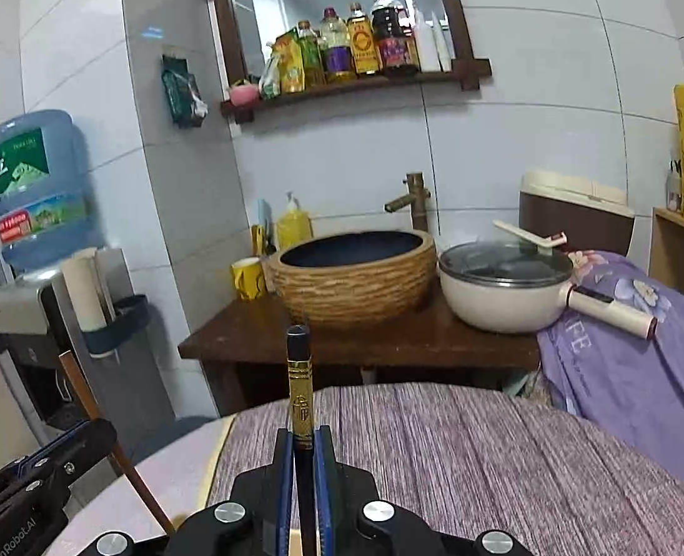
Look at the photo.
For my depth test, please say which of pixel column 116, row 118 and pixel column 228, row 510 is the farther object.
pixel column 116, row 118

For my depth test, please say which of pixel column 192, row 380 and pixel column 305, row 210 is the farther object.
pixel column 305, row 210

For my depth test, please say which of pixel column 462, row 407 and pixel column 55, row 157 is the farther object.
pixel column 55, row 157

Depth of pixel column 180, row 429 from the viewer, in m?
0.929 meters

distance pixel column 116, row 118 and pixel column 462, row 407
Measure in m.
0.953 meters

